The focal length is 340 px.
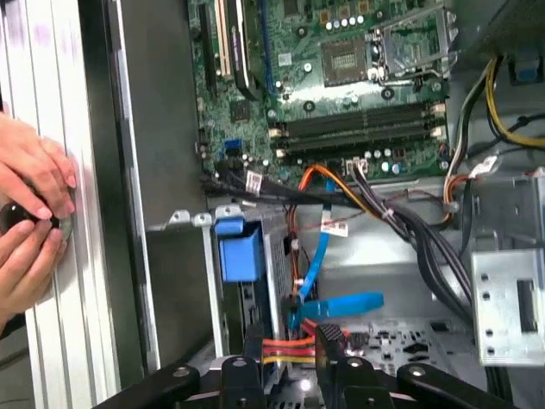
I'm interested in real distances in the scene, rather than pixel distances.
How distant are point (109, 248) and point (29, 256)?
0.244 meters

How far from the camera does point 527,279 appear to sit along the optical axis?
6.93 inches

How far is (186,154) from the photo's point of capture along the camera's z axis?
1.069 feet

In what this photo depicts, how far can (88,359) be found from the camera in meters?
0.438

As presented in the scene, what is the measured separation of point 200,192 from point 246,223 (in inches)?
5.99

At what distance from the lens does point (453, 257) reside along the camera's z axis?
0.796 ft

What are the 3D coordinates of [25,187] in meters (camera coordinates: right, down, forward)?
(-0.280, -0.019, 0.381)

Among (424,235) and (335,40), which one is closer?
(424,235)

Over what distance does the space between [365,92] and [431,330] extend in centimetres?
23.4

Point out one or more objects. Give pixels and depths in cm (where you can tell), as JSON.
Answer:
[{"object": "flat blue wire", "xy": [318, 257]}, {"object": "black plug", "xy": [292, 303], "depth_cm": 25.8}]

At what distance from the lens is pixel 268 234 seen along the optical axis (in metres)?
0.229

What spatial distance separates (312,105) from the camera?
1.118 ft

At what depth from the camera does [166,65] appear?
30.0cm

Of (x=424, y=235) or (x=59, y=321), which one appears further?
(x=59, y=321)

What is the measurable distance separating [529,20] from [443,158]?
11.6 cm

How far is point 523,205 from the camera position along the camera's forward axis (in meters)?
0.190

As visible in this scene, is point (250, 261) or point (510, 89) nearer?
point (250, 261)

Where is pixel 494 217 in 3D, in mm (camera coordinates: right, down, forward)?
(149, 9, 229)
